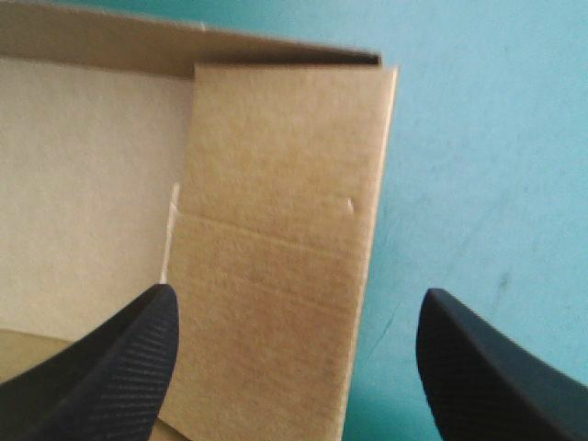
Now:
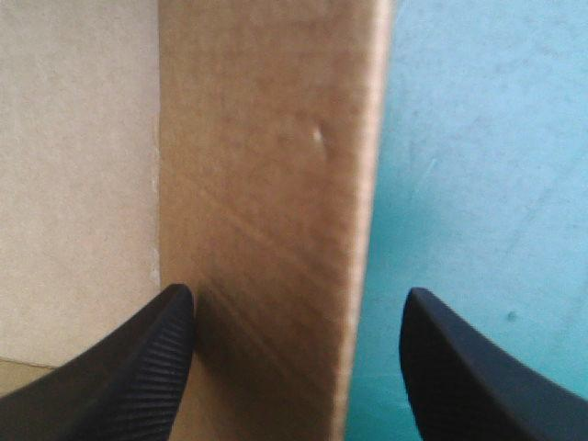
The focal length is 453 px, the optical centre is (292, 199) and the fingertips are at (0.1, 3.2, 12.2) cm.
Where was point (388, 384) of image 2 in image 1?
[374, 368]
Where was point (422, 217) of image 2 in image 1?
[393, 252]
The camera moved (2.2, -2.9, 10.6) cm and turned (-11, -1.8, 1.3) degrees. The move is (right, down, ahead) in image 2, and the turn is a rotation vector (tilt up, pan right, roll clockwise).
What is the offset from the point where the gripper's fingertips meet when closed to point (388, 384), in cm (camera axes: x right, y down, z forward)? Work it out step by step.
Same point in image 1: (374, 368)
Lens distortion: small
With the camera's turn undone = (374, 368) rotated by (11, 1.8, -1.3) degrees = (387, 273)
Shift in y = 273 − 384 = -111 px
Pixels from centre = 273 − 199 = 74 px
Depth = (focal length × move down − pixels from centre × move ahead) / shift = (453 × (-2.9) − 74 × 10.6) / (-111) = (-1313.7 − 784.4) / (-111) = -2098.1 / (-111) = 18.9 cm
Right of the camera = (x − centre x) × depth / focal length = (388 − 292) × 18.9 / 453 = 4.0 cm
Down from the camera = (y − centre y) × depth / focal length = (384 − 199) × 18.9 / 453 = 7.7 cm
Offset = (right, down, depth) − fingertips = (4.0, 7.7, 18.9) − (0.1, 3.2, 12.2) = (3.9, 4.5, 6.7) cm
Would the fingertips close on that exact spot? no
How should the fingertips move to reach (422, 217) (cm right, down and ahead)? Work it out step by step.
Same point in image 1: (393, 252)
Lens distortion: small
With the camera's turn undone = (393, 252) rotated by (11, 1.8, -1.3) degrees = (408, 162)
Shift in y = 162 − 217 = -55 px
Pixels from centre = 162 − 199 = -37 px
Depth = (focal length × move down − pixels from centre × move ahead) / shift = (453 × (-2.9) − (-37) × 10.6) / (-55) = (-1313.7 − (-392.2)) / (-55) = -921.5 / (-55) = 16.8 cm
Right of the camera = (x − centre x) × depth / focal length = (422 − 292) × 16.8 / 453 = 4.8 cm
Down from the camera = (y − centre y) × depth / focal length = (217 − 199) × 16.8 / 453 = 0.7 cm
Offset = (right, down, depth) − fingertips = (4.8, 0.7, 16.8) − (0.1, 3.2, 12.2) = (4.7, -2.5, 4.6) cm
Would the fingertips close on that exact spot? no
